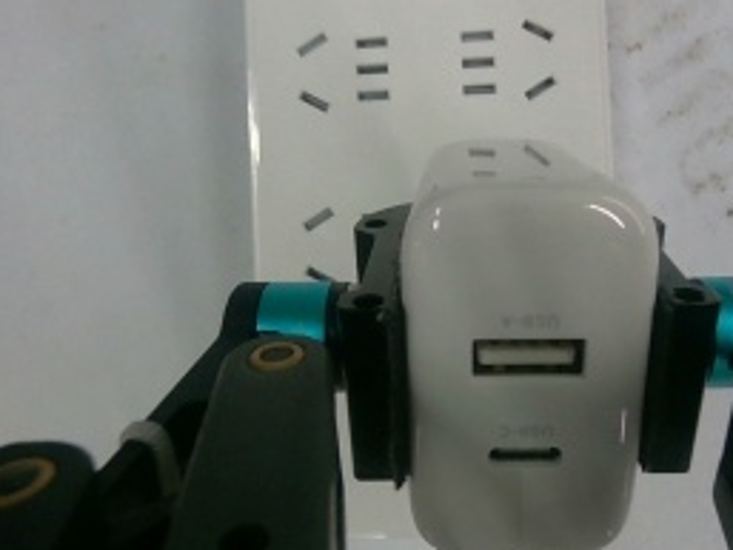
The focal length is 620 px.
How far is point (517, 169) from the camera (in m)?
0.09
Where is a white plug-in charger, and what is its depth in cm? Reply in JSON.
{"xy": [531, 240], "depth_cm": 8.0}
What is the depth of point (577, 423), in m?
0.09
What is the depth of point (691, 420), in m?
0.09
